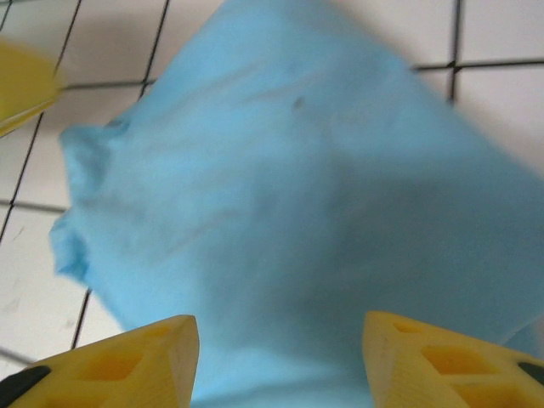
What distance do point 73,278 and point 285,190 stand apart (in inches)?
5.92

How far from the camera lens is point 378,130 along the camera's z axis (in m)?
0.15

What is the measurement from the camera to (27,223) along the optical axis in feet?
0.81

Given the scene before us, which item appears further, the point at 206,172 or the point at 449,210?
the point at 206,172

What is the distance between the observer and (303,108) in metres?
0.16

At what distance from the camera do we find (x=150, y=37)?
0.25m

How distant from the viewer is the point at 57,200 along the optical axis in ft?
0.79

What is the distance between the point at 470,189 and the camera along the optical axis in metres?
0.14

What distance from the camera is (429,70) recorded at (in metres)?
0.17

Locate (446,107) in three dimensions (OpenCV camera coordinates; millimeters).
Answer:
(81, -46, 154)

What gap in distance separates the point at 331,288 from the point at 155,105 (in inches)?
5.70

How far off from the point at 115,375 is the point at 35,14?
37.4 centimetres

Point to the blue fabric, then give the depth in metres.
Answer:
(280, 187), 0.155 metres

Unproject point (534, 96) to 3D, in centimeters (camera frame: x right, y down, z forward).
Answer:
(12.2, -5.2, 15.4)

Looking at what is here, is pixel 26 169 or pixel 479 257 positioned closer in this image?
pixel 479 257

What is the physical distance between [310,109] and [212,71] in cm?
6.4

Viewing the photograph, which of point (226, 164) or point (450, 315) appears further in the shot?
point (226, 164)

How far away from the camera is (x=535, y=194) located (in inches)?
5.18
